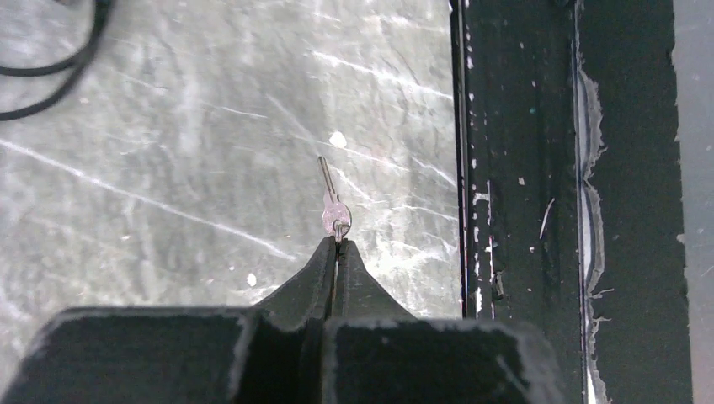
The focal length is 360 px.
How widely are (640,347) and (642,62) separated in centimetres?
16.3

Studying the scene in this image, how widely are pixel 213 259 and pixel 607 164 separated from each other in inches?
9.80

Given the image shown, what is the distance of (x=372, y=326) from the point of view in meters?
0.03

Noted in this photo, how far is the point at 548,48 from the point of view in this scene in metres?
0.21

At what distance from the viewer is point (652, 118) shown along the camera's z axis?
205 millimetres

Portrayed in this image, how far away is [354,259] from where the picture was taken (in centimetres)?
11.6

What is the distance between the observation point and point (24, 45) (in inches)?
10.00

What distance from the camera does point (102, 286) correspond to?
0.25 m

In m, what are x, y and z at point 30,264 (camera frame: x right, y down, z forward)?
(-0.231, 0.043, 0.256)

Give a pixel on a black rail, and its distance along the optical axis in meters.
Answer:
(518, 169), 0.218 meters

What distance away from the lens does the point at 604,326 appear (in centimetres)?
20.9

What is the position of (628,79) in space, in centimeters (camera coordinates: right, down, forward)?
(15.6, -7.1, 20.6)

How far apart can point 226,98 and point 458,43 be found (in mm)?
151

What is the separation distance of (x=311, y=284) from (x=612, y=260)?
196mm

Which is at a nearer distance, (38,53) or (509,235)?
(509,235)

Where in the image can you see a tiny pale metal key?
(332,205)

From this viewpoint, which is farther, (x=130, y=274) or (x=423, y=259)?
(x=130, y=274)

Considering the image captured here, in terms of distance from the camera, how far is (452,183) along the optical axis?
22.3cm
